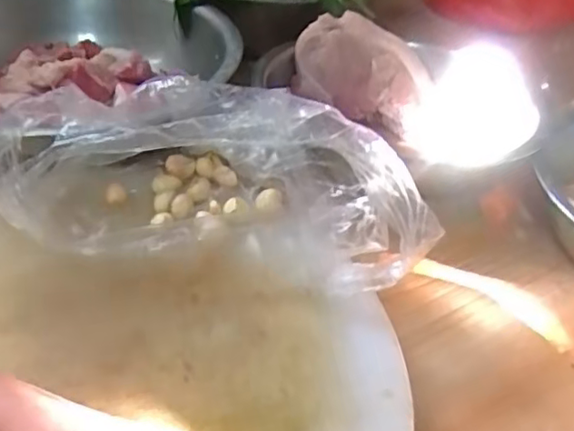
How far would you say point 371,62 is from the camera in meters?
0.71

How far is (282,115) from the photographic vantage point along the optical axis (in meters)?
0.49

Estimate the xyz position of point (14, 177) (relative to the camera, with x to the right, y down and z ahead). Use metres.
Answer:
(-0.203, -0.028, 0.446)

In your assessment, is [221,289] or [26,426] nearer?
[26,426]

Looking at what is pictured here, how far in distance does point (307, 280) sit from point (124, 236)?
0.468 feet

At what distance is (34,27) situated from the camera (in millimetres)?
714

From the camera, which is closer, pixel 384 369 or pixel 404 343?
pixel 384 369

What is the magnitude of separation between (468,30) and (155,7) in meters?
0.55

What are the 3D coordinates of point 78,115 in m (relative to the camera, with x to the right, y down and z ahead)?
(-0.162, -0.078, 0.466)

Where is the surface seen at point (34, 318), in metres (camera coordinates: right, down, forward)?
(-0.182, 0.074, 0.436)

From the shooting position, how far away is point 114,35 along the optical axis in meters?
0.76

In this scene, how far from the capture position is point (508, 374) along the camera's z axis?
486 millimetres

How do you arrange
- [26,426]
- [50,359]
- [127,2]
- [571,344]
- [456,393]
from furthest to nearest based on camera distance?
1. [127,2]
2. [571,344]
3. [456,393]
4. [50,359]
5. [26,426]

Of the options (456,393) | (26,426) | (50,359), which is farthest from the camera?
(456,393)

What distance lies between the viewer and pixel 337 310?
460 millimetres

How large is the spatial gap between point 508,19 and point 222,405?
2.750 ft

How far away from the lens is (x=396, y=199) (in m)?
0.45

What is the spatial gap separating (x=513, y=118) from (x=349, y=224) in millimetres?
384

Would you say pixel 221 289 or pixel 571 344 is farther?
pixel 571 344

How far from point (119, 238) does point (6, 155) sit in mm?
104

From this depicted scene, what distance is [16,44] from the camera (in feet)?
2.38

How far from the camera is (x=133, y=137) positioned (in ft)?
1.54

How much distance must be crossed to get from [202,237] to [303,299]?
0.09m
